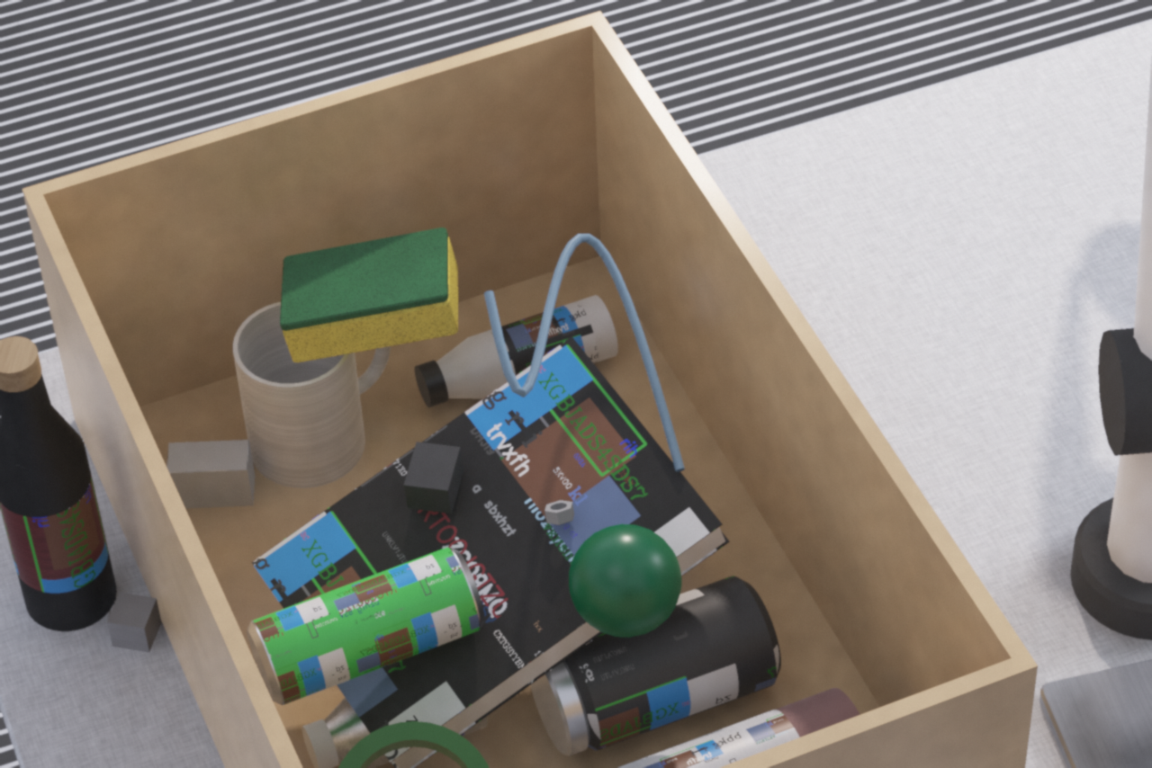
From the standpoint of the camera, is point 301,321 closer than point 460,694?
No

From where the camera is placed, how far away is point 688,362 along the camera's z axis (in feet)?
6.967

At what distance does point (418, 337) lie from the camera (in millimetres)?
2025

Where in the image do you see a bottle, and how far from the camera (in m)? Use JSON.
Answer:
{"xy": [49, 501], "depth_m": 1.941}

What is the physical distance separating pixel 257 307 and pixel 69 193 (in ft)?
0.616

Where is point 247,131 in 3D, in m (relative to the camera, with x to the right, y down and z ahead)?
(-0.212, -0.163, 2.027)

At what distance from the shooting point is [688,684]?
75.60 inches

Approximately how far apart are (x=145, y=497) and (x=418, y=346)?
1.132 feet

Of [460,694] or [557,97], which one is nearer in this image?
[460,694]

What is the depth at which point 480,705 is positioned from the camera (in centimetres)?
188.9

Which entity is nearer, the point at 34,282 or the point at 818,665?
the point at 818,665

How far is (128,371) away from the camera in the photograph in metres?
2.134

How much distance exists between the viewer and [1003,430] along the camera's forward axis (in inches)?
83.66

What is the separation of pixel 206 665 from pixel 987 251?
0.683 m

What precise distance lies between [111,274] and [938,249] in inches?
23.26

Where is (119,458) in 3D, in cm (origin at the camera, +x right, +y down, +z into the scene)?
(-28.5, 4.6, 196.4)

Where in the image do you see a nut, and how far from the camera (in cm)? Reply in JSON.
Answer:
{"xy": [559, 513], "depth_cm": 190.3}

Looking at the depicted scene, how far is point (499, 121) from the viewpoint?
6.930 ft

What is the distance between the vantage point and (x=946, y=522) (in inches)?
81.57
